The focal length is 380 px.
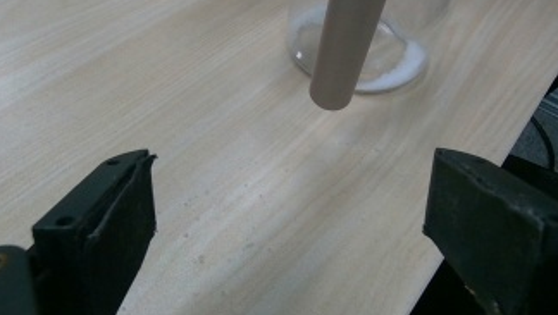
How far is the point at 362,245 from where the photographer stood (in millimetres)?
150

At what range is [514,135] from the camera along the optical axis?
18.9cm

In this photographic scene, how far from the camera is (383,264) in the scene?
14.7 cm

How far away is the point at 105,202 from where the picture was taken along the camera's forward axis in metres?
0.072

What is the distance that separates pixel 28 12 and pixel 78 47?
0.047 m

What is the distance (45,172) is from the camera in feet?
0.503

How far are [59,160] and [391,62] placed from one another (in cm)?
15.9

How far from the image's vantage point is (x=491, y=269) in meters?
0.075

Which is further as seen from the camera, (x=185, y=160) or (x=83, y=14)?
(x=83, y=14)

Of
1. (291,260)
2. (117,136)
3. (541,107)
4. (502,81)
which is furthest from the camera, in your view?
(541,107)

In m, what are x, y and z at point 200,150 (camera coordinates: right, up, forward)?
(-0.035, 0.003, 0.167)

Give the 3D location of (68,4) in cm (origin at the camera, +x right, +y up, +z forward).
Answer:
(-12.7, 9.2, 21.5)

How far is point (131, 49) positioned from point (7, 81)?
63 mm

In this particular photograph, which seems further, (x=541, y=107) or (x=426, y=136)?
(x=541, y=107)

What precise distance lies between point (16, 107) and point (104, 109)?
0.041 metres

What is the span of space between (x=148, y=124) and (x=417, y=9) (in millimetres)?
129

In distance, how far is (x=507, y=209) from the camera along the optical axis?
70mm

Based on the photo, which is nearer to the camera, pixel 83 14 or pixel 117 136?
pixel 117 136

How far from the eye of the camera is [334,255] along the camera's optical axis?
147 mm

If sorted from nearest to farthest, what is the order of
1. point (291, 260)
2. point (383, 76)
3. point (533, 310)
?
point (533, 310) → point (291, 260) → point (383, 76)

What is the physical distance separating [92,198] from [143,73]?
135 mm

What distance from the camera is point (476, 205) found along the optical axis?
7.9 centimetres

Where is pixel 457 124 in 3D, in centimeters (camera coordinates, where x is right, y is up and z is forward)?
(8.8, 1.6, 18.9)
